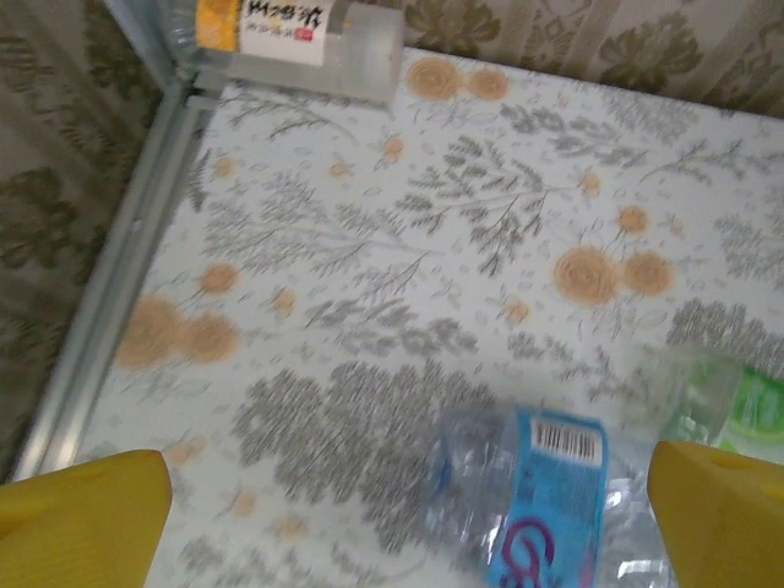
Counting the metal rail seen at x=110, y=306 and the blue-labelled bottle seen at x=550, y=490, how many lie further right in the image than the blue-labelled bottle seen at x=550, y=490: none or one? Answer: none
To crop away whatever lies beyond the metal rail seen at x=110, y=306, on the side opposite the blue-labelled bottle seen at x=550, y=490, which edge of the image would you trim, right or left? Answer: left
